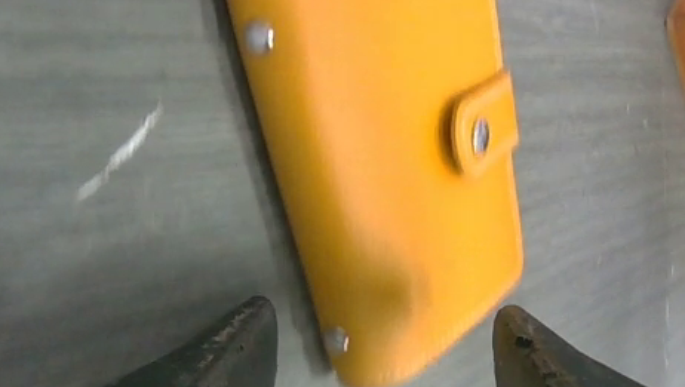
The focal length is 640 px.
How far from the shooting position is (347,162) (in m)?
0.14

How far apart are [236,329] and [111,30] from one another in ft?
0.20

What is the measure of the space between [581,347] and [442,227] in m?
0.14

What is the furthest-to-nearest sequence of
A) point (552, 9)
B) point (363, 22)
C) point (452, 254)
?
point (552, 9), point (452, 254), point (363, 22)

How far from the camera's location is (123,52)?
12.9 cm

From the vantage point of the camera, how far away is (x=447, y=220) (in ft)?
0.55

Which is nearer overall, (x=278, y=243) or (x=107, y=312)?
(x=107, y=312)

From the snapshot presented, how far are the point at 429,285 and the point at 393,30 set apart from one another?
0.06 metres

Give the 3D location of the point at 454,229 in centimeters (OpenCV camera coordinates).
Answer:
(3.0, 1.0, 16.8)

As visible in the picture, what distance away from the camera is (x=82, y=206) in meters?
0.12

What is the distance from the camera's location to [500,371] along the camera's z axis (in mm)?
130

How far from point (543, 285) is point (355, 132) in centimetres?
13.1

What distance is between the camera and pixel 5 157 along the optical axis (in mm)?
115

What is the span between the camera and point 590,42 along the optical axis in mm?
258

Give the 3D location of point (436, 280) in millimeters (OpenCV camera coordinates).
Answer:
(25, 23, 164)

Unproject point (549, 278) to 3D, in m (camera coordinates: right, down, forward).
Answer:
(0.081, 0.033, 0.243)

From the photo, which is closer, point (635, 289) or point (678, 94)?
point (635, 289)

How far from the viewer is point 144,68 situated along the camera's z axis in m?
0.13

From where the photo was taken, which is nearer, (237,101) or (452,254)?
(237,101)

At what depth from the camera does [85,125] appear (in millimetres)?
124

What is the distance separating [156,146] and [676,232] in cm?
30.1

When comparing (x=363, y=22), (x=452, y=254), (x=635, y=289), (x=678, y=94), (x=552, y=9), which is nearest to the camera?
(x=363, y=22)

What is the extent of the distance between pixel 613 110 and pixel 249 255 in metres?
0.20
